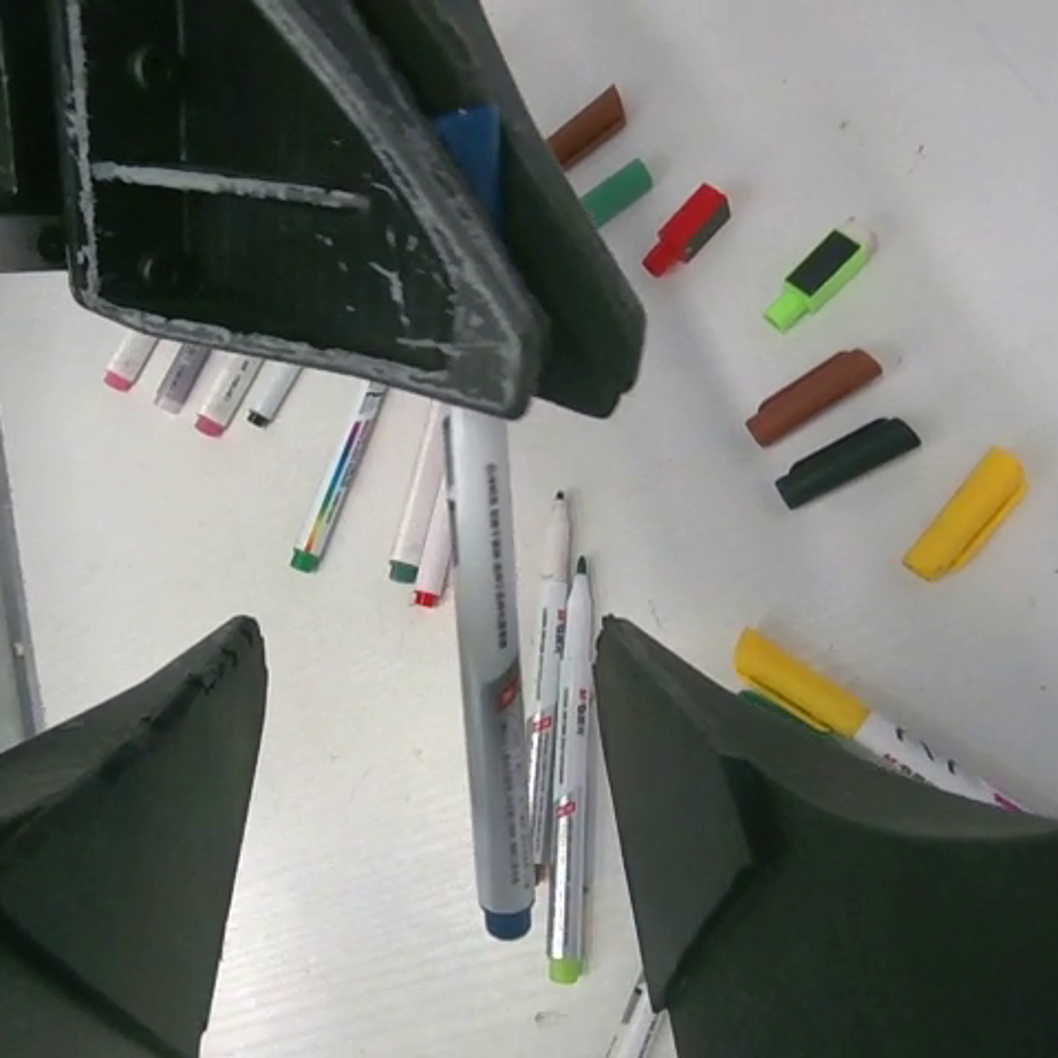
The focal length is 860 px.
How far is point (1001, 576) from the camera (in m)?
0.246
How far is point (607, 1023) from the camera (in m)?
0.263
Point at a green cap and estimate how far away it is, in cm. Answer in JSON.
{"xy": [792, 307], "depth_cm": 28.0}
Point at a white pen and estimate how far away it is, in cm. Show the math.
Pixel: (576, 677)
Edge pixels: (564, 981), (580, 559)
Apparent span = √((580 - 564)² + (981 - 559)²) = 422 px
True span ≈ 13.4 cm
Distance = focal length × true span / apparent span = 860 × 13.4 / 422 = 27.3 cm
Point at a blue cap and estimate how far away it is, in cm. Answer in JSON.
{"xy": [508, 926], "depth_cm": 15.9}
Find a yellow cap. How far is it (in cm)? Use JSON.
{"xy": [768, 666], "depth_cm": 25.8}
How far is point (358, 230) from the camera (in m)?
0.117
